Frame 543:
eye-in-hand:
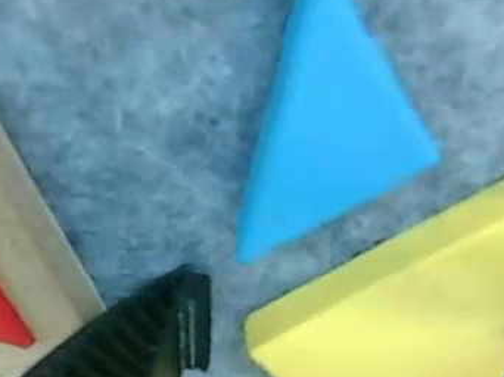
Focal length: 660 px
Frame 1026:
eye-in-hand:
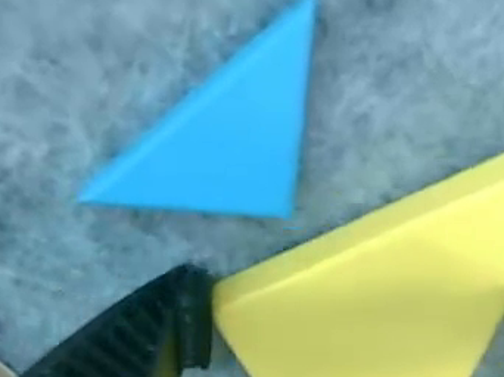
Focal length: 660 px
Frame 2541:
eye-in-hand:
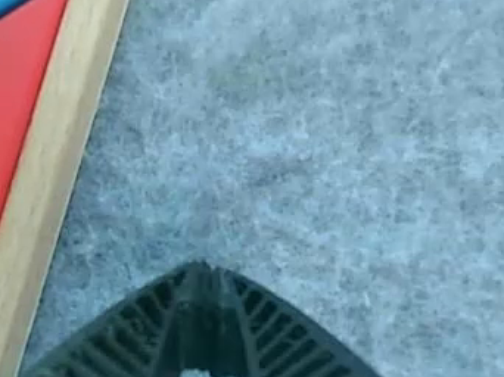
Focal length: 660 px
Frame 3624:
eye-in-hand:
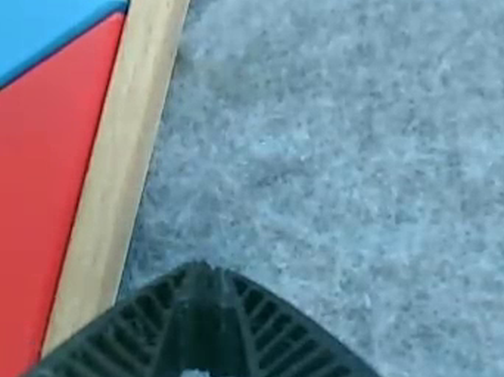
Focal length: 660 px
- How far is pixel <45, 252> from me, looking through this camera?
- 13.4 centimeters.
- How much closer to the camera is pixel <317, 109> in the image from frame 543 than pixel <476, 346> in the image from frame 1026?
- 3.5 centimeters.
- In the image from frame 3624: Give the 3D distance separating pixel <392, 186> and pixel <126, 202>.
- 5.4 centimeters.
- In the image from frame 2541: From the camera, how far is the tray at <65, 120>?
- 13.6 centimeters.
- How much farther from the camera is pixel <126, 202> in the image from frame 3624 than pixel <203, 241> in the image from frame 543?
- 2.4 centimeters.
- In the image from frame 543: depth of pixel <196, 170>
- 10.2 centimeters.
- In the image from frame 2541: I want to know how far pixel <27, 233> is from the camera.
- 13.5 centimeters.
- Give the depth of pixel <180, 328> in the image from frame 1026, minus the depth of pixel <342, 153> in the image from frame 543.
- 2.0 centimeters.
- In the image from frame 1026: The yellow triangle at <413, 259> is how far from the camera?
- 10.9 centimeters.
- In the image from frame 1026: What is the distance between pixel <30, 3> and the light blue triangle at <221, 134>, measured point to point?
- 3.5 centimeters.
